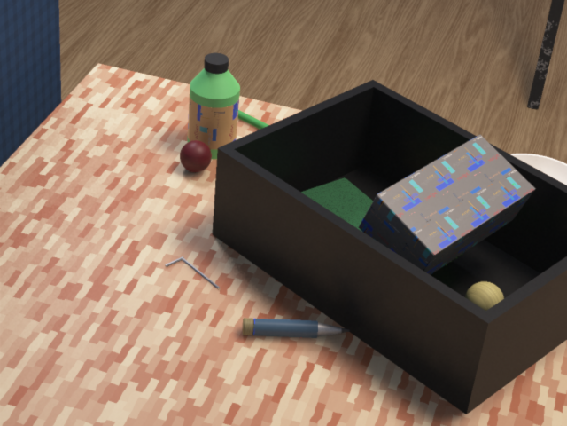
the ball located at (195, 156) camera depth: 1.49 m
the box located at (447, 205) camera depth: 1.27 m
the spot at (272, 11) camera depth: 3.70 m
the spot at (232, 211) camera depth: 1.36 m
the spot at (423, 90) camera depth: 3.37 m
